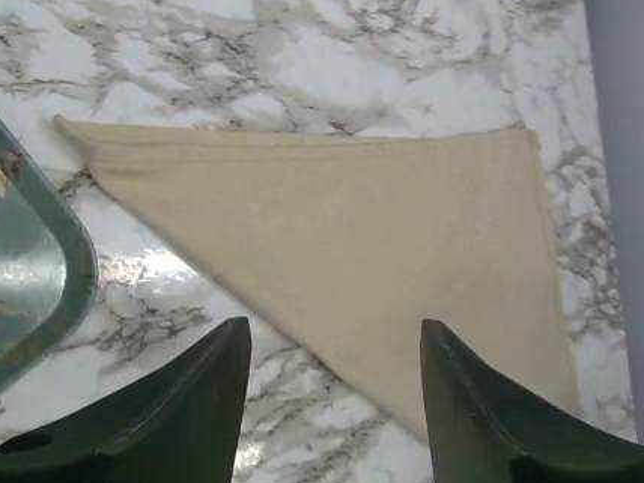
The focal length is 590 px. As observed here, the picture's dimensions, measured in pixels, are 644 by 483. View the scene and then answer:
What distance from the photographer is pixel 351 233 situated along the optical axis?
0.45 m

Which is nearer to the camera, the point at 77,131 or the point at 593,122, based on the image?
the point at 77,131

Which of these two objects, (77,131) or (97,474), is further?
(77,131)

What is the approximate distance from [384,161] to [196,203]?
0.562ft

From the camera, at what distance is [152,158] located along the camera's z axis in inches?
14.28

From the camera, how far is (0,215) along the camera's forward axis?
0.31m

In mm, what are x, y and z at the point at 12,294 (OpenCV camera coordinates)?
(-157, 27, 308)

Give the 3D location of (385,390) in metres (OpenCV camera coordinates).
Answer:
(0.051, 0.118, 0.460)

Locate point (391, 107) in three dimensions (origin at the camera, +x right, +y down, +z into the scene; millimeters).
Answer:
(59, -112, 495)

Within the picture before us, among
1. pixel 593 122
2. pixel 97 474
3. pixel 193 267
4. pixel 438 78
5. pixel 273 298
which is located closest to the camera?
pixel 97 474

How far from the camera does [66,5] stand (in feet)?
1.13

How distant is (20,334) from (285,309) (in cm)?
16.4

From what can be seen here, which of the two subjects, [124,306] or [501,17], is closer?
[124,306]

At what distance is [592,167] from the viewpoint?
2.281 feet

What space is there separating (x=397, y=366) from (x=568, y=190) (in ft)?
1.08

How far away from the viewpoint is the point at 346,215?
0.45m

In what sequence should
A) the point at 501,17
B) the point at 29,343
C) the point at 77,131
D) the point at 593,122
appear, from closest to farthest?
1. the point at 29,343
2. the point at 77,131
3. the point at 501,17
4. the point at 593,122

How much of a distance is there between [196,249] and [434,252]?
8.63 inches

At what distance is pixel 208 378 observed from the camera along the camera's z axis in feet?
0.35

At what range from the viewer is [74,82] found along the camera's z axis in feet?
1.12

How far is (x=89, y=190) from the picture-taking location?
342 millimetres

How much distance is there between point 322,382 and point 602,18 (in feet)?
2.05

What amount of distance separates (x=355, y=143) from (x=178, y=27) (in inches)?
6.09
